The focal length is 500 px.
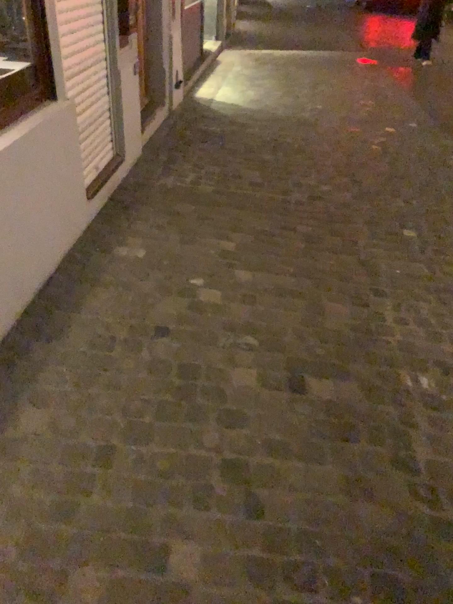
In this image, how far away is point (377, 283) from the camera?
255 cm

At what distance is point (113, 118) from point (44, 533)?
2.56m

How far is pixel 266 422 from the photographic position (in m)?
1.69

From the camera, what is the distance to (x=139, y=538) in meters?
1.31

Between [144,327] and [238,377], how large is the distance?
0.46 m

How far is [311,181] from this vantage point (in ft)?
12.1

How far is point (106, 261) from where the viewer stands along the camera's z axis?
8.07 ft

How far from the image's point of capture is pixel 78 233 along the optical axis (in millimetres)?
2605

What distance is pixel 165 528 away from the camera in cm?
133

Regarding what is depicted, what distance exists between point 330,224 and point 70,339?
1830mm

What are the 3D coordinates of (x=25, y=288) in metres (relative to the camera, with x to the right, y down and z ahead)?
(-0.85, -0.03, 2.10)

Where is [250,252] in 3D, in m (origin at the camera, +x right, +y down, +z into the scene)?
(0.13, -0.23, 2.70)

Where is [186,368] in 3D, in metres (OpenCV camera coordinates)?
(-0.15, 0.27, 1.87)

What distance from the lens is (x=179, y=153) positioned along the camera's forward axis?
3.93 meters

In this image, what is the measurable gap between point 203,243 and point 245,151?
1.69 metres

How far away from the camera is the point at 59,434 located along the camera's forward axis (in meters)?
1.56

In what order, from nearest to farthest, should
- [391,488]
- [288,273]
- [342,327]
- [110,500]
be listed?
[110,500] → [391,488] → [342,327] → [288,273]

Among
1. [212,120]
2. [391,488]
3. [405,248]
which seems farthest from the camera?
[212,120]

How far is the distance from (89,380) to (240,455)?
61 cm

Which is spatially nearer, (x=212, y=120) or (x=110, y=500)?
(x=110, y=500)

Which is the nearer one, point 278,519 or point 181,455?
point 278,519

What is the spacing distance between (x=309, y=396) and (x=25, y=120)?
1548 millimetres

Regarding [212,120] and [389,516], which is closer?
[389,516]
